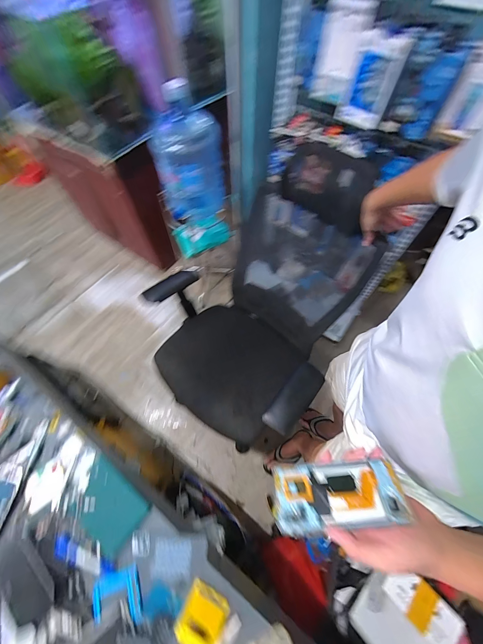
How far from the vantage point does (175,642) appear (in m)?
0.456

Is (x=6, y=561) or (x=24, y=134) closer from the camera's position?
(x=6, y=561)

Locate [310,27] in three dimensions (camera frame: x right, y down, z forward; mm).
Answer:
(219, -934, 816)

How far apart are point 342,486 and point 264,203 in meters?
1.443

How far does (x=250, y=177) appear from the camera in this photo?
141.7 cm

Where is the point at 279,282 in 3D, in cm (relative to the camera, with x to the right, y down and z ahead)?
(22.5, -23.1, 150.8)

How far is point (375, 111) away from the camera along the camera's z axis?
79.7 cm

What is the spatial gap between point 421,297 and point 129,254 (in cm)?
183.5

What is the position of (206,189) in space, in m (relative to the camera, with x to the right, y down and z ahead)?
(-0.148, -0.565, 1.093)

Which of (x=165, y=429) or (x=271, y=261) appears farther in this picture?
(x=271, y=261)

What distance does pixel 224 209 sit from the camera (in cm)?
126.5

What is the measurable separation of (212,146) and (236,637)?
1351mm

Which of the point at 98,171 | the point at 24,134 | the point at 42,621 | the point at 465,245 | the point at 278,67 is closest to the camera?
the point at 465,245

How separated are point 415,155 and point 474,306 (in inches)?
39.91

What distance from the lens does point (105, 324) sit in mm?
1535

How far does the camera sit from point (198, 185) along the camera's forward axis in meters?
1.069

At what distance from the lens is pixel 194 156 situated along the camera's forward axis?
3.174 ft

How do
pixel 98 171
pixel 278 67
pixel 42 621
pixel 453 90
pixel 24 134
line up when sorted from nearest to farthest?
1. pixel 42 621
2. pixel 453 90
3. pixel 278 67
4. pixel 98 171
5. pixel 24 134

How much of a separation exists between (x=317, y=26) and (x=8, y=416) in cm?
142.9

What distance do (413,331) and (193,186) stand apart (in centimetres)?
104.0

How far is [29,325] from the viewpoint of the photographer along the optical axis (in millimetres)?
1641

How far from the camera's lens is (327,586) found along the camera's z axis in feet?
2.481

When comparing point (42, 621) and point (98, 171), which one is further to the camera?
point (98, 171)
